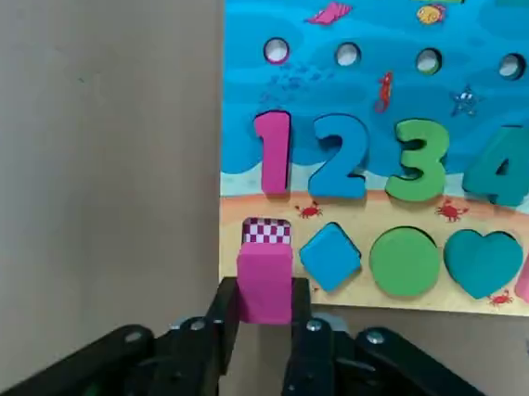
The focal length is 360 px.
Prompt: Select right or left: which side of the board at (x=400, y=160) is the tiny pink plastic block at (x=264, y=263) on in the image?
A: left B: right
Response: A

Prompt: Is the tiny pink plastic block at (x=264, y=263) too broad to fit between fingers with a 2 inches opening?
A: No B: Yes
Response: A

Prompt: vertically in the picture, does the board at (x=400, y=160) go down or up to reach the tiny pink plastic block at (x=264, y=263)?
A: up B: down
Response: B

